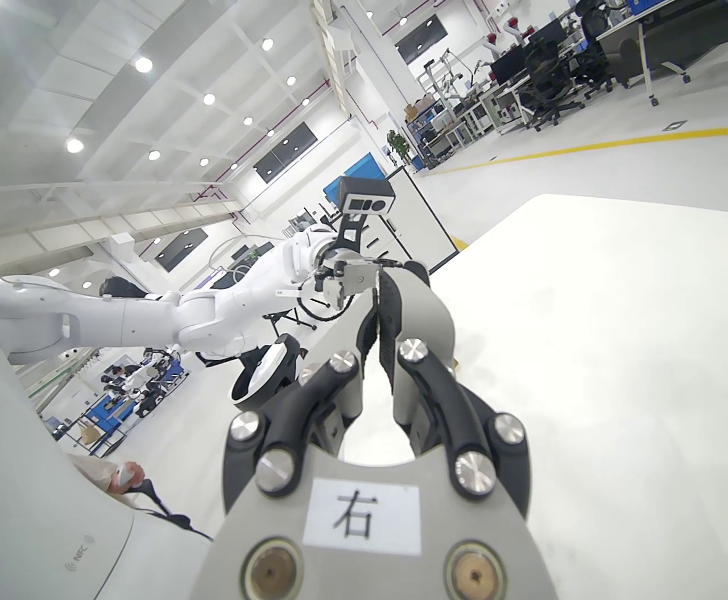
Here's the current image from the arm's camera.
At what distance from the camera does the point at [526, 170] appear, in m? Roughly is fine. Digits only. 2.9
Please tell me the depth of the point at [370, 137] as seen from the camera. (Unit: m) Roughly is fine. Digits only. 6.1
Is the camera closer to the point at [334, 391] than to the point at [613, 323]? Yes
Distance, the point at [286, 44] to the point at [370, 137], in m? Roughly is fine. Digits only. 2.4
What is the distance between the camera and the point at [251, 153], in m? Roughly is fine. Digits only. 5.9
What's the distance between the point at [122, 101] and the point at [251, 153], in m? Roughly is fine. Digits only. 3.1
